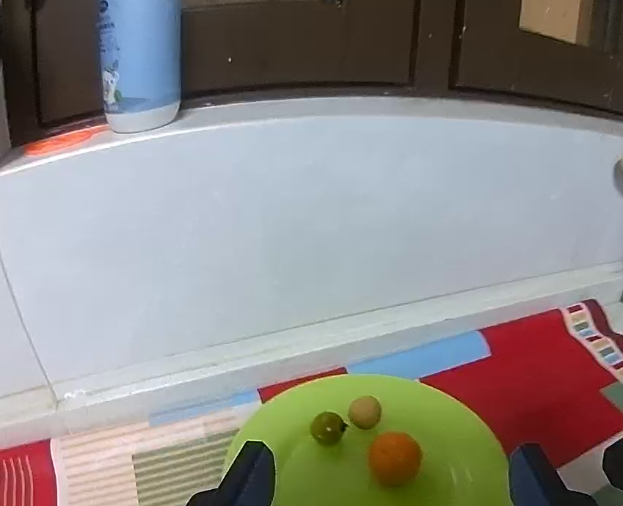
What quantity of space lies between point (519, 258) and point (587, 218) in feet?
0.369

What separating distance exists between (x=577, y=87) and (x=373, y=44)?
27.8cm

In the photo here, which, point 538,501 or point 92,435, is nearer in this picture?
point 538,501

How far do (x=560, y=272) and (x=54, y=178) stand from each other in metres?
0.537

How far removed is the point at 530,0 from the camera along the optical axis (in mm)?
406

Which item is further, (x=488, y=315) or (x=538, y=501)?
(x=488, y=315)

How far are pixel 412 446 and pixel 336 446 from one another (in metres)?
0.069

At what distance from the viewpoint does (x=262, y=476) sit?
0.102 meters

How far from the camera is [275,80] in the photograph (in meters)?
0.372

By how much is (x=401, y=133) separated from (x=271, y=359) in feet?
0.733

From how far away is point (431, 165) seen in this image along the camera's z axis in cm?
37.6

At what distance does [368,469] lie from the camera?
0.319 m

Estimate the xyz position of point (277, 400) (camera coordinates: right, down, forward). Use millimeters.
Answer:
(-31, 125, 373)

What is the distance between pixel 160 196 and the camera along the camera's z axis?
31.6cm

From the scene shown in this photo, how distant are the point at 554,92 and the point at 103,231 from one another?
0.489 metres

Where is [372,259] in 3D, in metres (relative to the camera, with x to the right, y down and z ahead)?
(0.054, 0.006, 0.399)

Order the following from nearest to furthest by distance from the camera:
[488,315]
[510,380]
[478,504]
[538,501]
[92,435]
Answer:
[538,501]
[478,504]
[92,435]
[510,380]
[488,315]

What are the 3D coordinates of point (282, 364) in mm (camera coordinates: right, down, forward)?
(-28, 99, 396)

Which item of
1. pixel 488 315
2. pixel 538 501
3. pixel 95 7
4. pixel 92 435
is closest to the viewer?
pixel 538 501

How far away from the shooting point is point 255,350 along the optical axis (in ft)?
1.290

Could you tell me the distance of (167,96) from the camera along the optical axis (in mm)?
302

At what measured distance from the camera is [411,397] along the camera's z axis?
373mm

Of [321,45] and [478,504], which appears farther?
[321,45]
